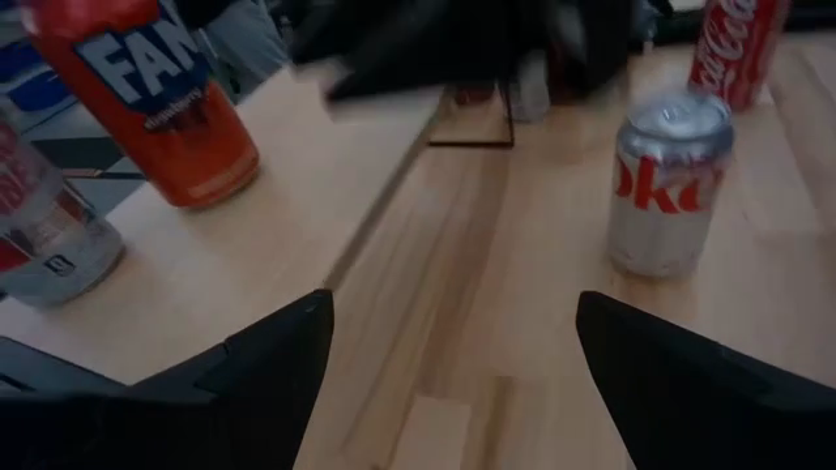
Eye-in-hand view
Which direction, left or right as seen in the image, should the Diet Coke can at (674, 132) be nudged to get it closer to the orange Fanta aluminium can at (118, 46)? left
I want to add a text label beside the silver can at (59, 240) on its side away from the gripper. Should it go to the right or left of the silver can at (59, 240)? left
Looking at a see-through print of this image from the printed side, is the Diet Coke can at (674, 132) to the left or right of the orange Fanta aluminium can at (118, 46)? right
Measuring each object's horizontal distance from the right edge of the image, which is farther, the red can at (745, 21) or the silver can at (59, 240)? the silver can
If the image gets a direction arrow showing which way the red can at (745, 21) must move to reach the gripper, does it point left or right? left
